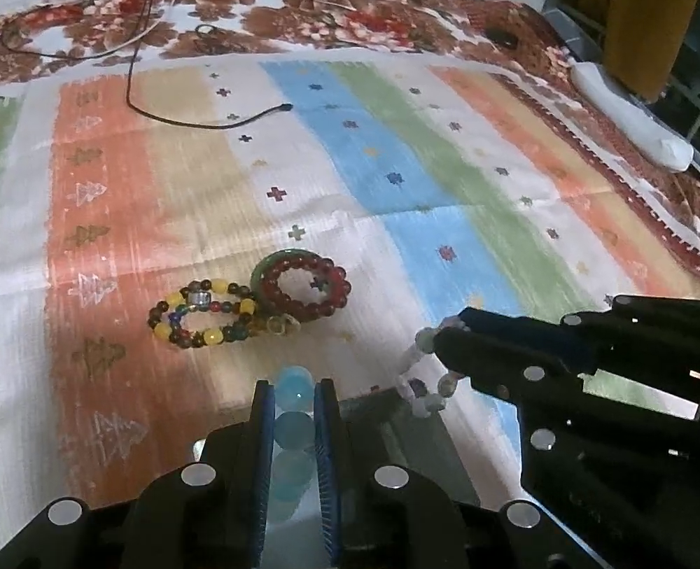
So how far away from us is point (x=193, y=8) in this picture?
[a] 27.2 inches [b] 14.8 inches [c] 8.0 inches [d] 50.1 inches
[a]
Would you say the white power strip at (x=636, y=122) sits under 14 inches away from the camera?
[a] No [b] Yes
[a]
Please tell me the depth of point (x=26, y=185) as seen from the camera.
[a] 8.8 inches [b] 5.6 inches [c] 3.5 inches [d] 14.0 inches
[d]
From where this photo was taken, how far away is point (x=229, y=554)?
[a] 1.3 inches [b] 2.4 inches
[b]
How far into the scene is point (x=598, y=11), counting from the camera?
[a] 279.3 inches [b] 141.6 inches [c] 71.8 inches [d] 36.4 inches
[d]
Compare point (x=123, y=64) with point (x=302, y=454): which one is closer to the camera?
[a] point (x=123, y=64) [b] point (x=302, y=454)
[b]
